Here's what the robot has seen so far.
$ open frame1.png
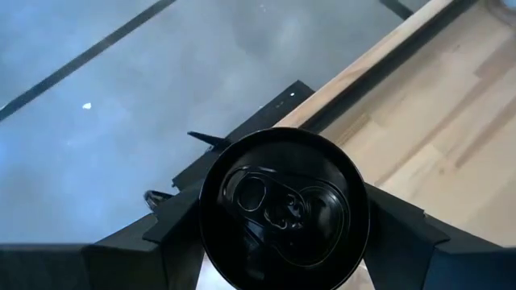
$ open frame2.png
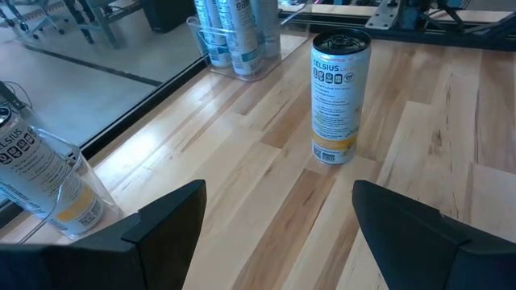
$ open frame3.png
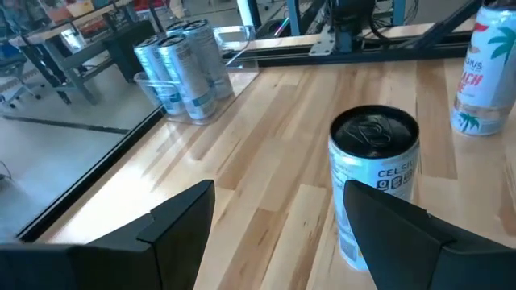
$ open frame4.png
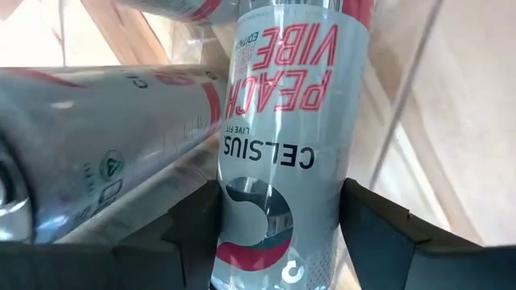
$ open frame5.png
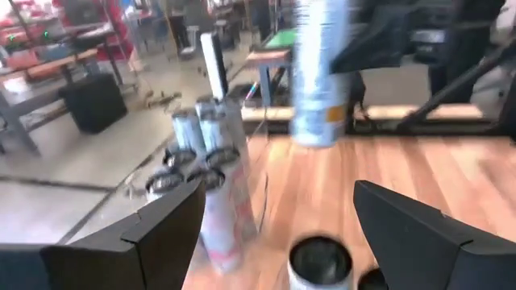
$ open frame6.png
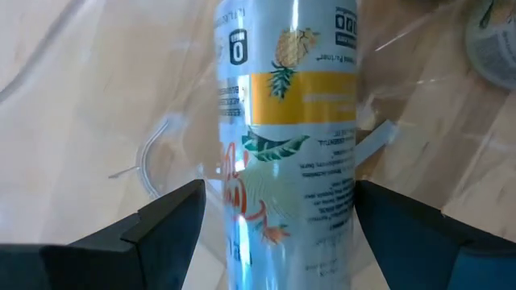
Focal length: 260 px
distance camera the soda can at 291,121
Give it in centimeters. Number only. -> 8.1
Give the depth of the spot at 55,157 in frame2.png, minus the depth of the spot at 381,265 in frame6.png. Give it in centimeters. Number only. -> 18.5
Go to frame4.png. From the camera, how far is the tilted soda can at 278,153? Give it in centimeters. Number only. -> 8.3
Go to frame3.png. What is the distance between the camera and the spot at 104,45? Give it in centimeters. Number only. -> 304.2
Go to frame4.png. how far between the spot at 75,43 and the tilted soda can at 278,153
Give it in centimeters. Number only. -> 23.4
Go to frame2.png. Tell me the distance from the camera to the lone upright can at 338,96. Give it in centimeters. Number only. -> 26.2
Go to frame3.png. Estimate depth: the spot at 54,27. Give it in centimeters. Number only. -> 276.4
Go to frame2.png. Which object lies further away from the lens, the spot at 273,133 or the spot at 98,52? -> spot at 98,52
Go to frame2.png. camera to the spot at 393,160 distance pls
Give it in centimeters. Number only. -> 33.2
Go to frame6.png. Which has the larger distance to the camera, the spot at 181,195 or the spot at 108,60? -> spot at 108,60
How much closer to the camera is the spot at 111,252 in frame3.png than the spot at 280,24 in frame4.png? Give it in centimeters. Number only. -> 4.1
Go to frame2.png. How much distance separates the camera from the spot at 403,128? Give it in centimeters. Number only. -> 36.8
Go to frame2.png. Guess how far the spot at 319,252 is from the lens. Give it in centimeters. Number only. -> 26.5
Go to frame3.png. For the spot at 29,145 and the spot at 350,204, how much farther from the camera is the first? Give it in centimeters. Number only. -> 263.5
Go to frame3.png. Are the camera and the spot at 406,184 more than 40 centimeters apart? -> No.
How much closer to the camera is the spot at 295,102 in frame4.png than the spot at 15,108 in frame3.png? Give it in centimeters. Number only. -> 367.0
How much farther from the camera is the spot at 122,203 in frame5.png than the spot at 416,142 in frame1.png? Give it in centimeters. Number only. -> 168.5
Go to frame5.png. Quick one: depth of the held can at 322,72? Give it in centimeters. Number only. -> 24.5
